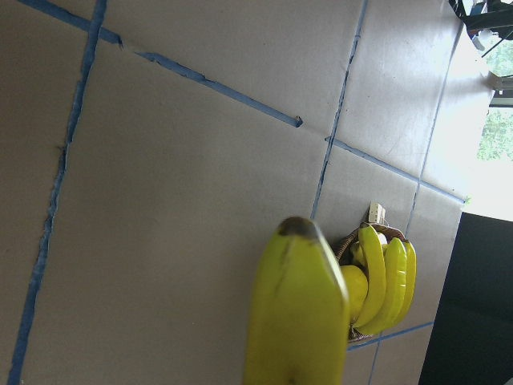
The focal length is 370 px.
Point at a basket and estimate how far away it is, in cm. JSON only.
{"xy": [342, 254], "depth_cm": 64.9}
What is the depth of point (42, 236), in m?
0.328
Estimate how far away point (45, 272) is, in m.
0.336
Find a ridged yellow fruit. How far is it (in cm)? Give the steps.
Location: (355, 280)
Opposite edges: (352, 265), (360, 311)
Apparent size = √((360 - 352)² + (311 - 265)²) = 47 px
Real size ≈ 7.8 cm
Distance = focal length × real size / apparent size = 370 × 7.8 / 47 = 61.4 cm
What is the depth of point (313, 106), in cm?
56.3
